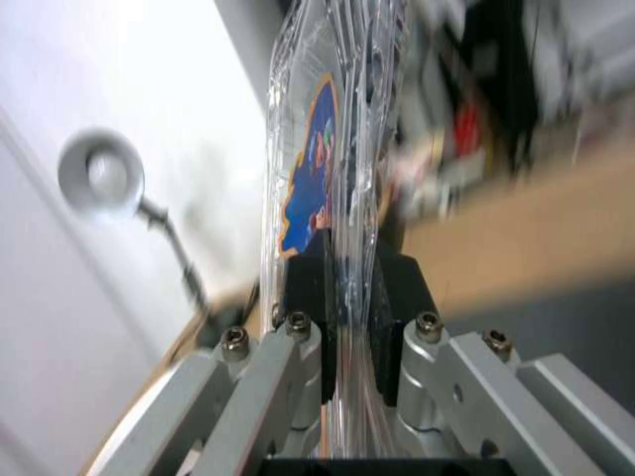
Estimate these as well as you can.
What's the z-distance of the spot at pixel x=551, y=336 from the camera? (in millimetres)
~379 millimetres
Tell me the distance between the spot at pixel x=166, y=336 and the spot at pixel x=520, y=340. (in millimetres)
~1151 millimetres
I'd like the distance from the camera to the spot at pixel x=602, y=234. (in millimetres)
~453 millimetres
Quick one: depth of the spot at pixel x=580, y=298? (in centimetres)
~39.8 centimetres
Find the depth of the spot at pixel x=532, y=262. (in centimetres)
~48.4 centimetres
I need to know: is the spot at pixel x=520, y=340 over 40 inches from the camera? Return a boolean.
False
